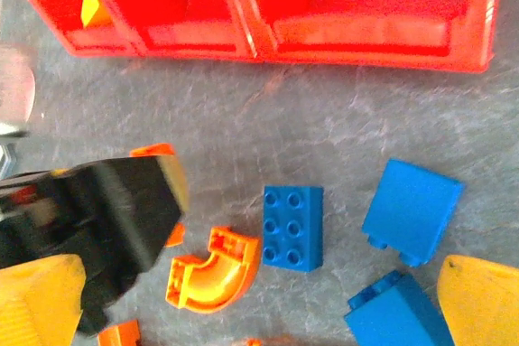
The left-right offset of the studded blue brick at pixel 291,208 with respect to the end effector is 17 mm right.
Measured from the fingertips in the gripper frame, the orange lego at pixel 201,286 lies 42 mm left, 129 mm down and 109 mm forward.
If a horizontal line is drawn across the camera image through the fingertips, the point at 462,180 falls above it.
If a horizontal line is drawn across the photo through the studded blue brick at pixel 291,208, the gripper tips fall below it.
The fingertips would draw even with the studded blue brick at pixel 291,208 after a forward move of 96 mm.
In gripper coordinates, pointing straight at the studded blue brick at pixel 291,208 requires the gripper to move down.
